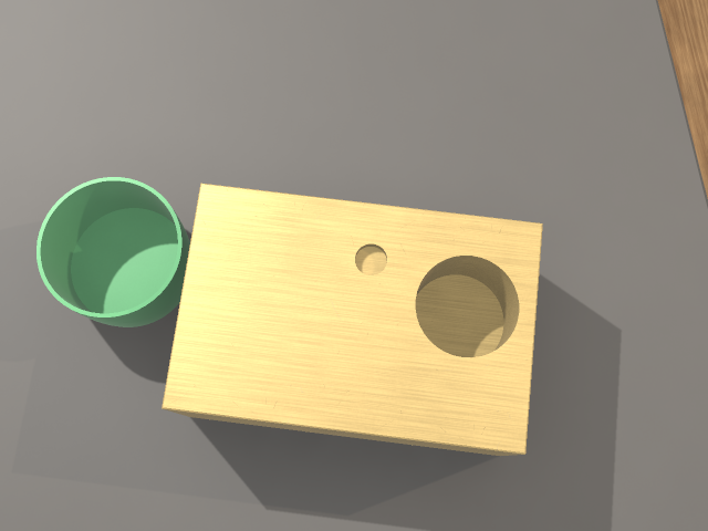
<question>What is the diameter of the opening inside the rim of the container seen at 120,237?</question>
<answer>5.6 cm.</answer>
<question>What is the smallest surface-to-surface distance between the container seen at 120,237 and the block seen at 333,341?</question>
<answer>0.7 cm.</answer>
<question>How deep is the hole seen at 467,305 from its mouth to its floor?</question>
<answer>3.4 cm.</answer>
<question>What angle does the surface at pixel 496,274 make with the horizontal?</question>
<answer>90°.</answer>
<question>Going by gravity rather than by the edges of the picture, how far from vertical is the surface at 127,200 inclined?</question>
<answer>4°.</answer>
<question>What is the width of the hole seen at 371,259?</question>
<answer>1.2 cm.</answer>
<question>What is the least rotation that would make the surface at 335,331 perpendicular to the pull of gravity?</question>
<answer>0°.</answer>
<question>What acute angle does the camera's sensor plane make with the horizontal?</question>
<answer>13°.</answer>
